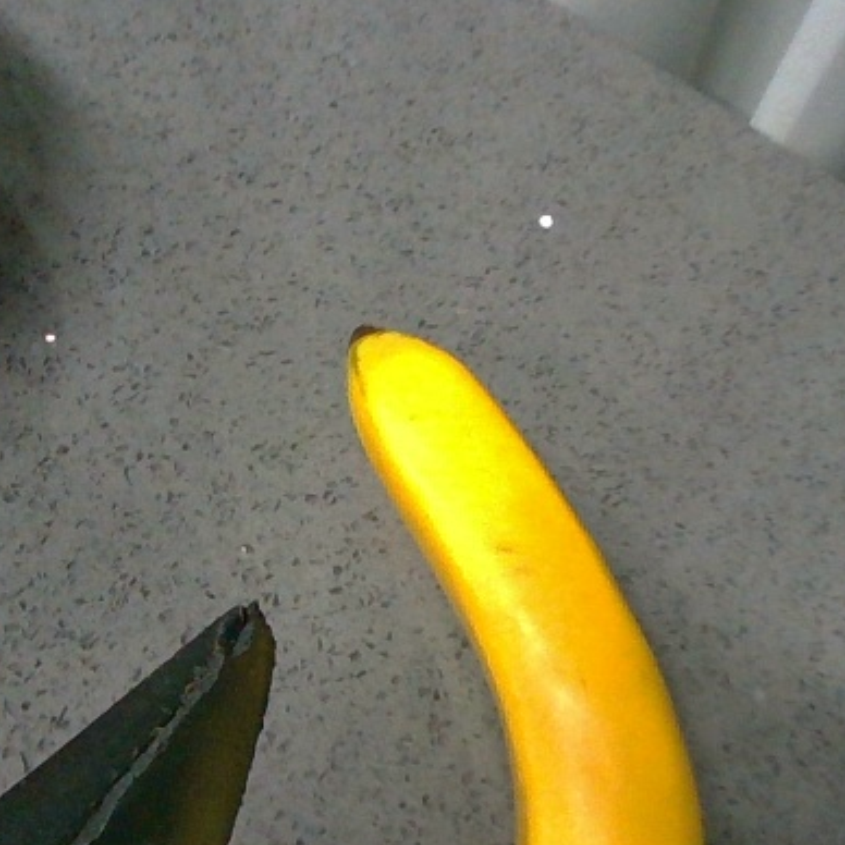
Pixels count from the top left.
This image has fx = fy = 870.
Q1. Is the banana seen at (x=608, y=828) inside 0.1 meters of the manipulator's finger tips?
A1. Yes.

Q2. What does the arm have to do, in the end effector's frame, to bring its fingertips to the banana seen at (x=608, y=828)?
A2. 0.007 meters to the right / 0.076 meters down / 0.026 meters forward.

